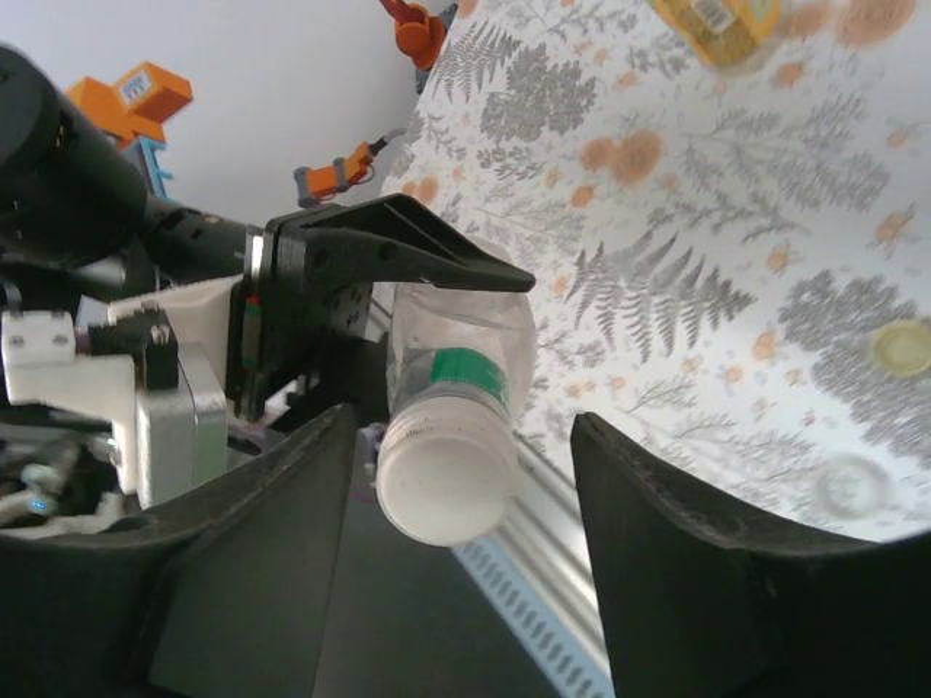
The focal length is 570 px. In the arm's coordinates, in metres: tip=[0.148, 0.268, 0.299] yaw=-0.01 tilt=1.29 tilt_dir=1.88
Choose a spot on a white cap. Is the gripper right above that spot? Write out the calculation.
White cap: pixel (444, 477)
Going straight down, the gripper lands at: (480, 423)
Gap right in the picture ≈ -0.012 m
Gap up in the picture ≈ -0.014 m
Picture right, in the arm's axes = (cos(yaw), sin(yaw)) = (cos(-0.01), sin(-0.01)) = (1.000, -0.010)
Picture up, in the arm's axes = (-sin(yaw), cos(yaw)) = (0.010, 1.000)
Move = gap right * picture right + gap up * picture up = -0.012 * (1.000, -0.010) + (-0.014) * (0.010, 1.000) = (-0.012, -0.014) m
Target = tip + move = (0.148, 0.268) + (-0.012, -0.014) = (0.136, 0.254) m
Length of the move = sqrt((-0.012)^2 + (-0.014)^2) = 0.018 m
Lined up (within 0.02 m)? 0.018 < 0.02, so yes
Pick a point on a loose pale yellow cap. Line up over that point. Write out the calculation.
Loose pale yellow cap: pixel (902, 348)
Going straight down, the gripper lands at: (480, 423)
Gap right in the picture ≈ 0.052 m
Gap up in the picture ≈ 0.067 m
Picture right, in the arm's axes = (cos(yaw), sin(yaw)) = (cos(-0.01), sin(-0.01)) = (1.000, -0.010)
Picture up, in the arm's axes = (-sin(yaw), cos(yaw)) = (0.010, 1.000)
Move = gap right * picture right + gap up * picture up = 0.052 * (1.000, -0.010) + 0.067 * (0.010, 1.000) = (0.053, 0.066) m
Target = tip + move = (0.148, 0.268) + (0.053, 0.066) = (0.201, 0.334) m
Length of the move = sqrt(0.053^2 + 0.066^2) = 0.085 m
Lined up before moving (within 0.02 m)? 0.085 >= 0.02, so no
